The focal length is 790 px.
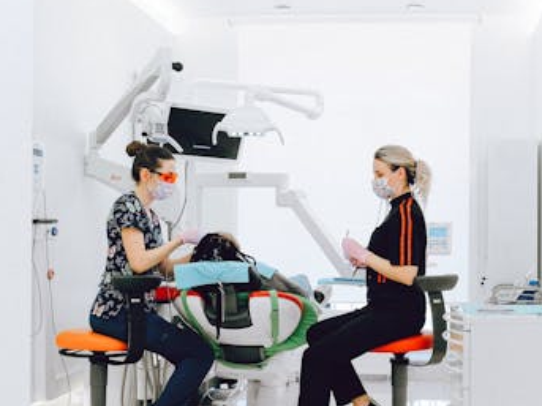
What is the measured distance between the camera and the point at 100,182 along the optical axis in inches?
201

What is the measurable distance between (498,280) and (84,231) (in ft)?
9.67

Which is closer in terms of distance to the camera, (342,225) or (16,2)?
(16,2)

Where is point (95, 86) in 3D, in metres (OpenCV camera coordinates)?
(-1.07, -0.72, 5.18)

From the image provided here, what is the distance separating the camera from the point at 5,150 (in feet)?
3.73

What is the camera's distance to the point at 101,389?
3.75 m

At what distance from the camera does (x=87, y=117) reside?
16.5ft

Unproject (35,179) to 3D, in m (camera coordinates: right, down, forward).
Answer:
(-1.18, -0.11, 4.27)

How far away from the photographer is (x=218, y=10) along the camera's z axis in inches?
248

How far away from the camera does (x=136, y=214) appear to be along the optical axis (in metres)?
3.79

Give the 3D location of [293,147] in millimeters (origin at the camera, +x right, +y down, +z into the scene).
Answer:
(190, -446, 6512)

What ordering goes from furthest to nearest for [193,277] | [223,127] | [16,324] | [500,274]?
1. [500,274]
2. [223,127]
3. [193,277]
4. [16,324]

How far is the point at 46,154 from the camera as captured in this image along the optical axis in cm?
453

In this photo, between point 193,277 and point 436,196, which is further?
point 436,196

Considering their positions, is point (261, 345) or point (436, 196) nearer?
point (261, 345)

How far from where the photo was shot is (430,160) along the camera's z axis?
247 inches

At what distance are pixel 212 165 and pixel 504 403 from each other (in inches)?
168

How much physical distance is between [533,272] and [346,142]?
1.83 m

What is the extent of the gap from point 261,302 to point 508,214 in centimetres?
253

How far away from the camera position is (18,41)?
46.0 inches

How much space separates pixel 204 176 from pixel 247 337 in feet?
4.40

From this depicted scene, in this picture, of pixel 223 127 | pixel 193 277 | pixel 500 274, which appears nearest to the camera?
pixel 193 277

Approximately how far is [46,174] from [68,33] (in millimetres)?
885
